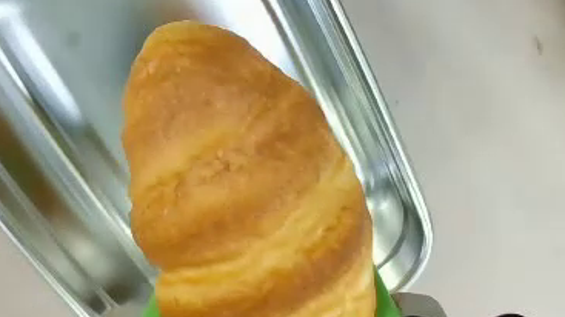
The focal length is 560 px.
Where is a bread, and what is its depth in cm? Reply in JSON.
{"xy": [251, 217], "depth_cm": 10.0}
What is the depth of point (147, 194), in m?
0.105
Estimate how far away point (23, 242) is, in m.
0.178
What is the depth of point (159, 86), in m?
0.104
